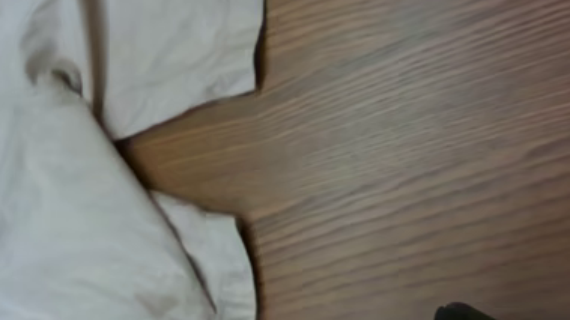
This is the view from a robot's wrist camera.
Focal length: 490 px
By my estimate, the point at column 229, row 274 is 38.0 centimeters from the camera.
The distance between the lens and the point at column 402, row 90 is 35.2 centimeters.
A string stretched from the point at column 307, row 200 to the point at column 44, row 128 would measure 25.2 centimeters.
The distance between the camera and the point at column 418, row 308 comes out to 34.8 centimeters.
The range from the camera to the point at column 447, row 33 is 34.5 centimeters.
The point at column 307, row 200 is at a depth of 36.9 centimeters.
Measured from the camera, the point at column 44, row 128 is 42.4 centimeters away.
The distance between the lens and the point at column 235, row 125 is 38.5 centimeters.
